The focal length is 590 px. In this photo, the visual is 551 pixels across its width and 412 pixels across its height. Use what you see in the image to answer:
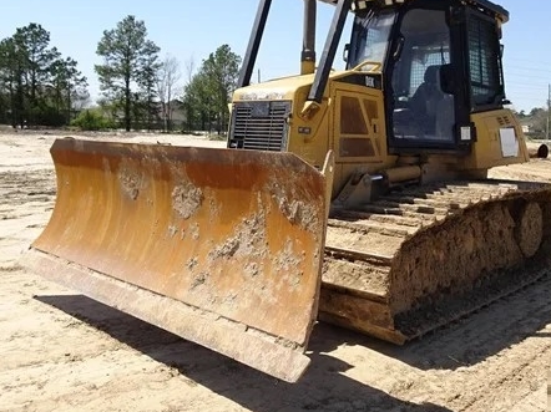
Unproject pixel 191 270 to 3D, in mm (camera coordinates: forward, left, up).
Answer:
(4188, 579, -446)

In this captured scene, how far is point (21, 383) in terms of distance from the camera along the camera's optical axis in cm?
371

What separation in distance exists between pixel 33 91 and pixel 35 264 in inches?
2051

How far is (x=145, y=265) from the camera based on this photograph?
456 cm

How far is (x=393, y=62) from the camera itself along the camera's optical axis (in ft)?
17.9

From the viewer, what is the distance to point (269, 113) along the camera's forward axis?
496 centimetres

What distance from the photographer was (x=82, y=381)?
12.3 feet

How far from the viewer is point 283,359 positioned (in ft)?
10.4

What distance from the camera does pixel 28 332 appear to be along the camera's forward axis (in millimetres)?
4552

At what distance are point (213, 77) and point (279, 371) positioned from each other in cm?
4994

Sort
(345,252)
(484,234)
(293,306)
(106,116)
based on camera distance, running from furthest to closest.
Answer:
1. (106,116)
2. (484,234)
3. (345,252)
4. (293,306)

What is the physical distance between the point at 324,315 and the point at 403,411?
1.14 m

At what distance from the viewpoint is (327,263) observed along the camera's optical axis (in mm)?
4251

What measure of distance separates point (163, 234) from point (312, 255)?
5.14ft

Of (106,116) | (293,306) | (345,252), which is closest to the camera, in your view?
(293,306)

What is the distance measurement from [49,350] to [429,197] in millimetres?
3111

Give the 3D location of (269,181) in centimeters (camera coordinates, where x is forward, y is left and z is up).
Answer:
(390, 3, 16)

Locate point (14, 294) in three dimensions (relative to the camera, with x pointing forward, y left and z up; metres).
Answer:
(5.51, 2.33, -0.79)

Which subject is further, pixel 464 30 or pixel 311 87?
pixel 464 30

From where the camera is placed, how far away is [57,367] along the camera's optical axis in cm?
394

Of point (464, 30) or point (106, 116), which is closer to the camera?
point (464, 30)

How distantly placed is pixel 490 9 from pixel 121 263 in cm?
457
